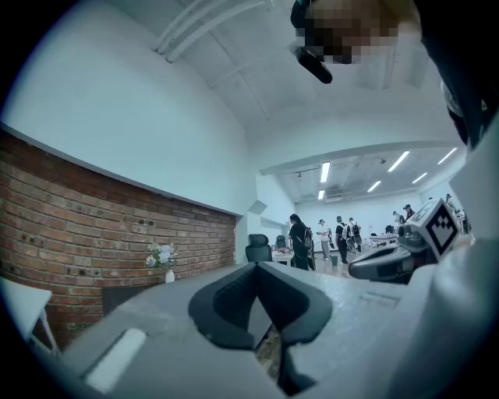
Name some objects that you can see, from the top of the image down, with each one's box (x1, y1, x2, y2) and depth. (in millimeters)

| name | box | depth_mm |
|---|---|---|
| black backpack | [296, 226, 313, 251] | 2080 |
| black office chair | [246, 234, 272, 262] | 1436 |
| black office chair | [276, 235, 287, 250] | 3092 |
| white flower bouquet | [145, 243, 176, 270] | 568 |
| white folding table | [272, 251, 294, 266] | 1909 |
| white vase | [165, 270, 175, 283] | 609 |

